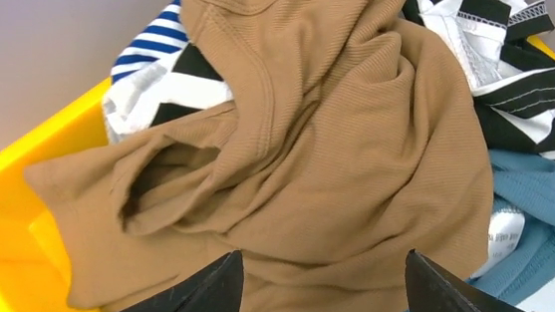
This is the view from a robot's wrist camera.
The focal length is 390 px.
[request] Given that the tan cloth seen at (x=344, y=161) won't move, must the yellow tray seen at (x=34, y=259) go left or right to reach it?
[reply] right
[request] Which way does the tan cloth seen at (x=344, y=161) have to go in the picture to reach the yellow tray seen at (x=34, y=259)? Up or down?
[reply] down
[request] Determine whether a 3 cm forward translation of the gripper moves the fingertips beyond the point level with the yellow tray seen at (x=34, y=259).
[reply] no
